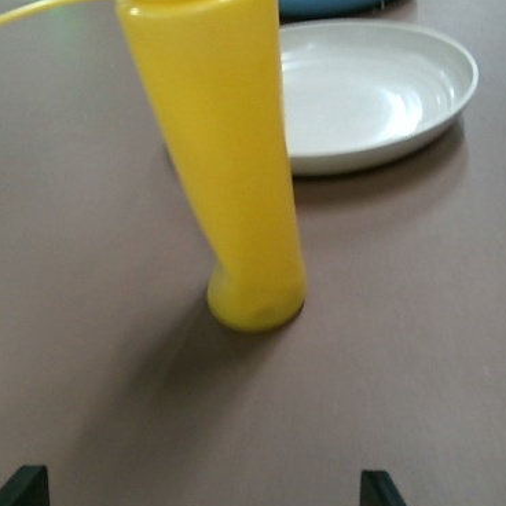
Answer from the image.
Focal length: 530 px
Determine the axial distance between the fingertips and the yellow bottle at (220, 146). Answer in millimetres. approximately 17mm
